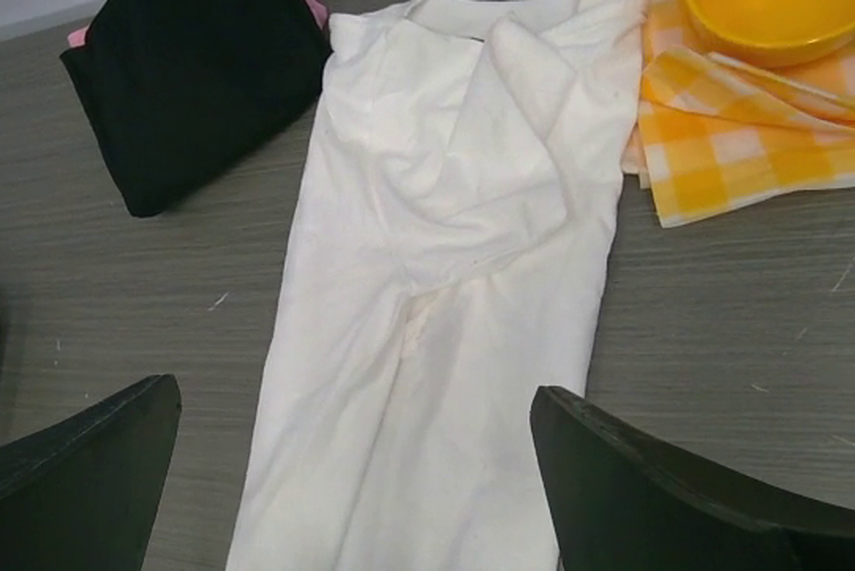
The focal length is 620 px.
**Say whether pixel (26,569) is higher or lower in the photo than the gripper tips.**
lower

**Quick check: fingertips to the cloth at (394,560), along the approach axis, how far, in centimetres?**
6.2cm

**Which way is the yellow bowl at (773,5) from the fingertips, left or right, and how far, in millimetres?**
right: 248mm

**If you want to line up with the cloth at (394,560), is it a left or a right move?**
right

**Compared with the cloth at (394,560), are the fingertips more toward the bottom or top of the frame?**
top

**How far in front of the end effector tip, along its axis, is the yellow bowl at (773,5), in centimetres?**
30.0cm

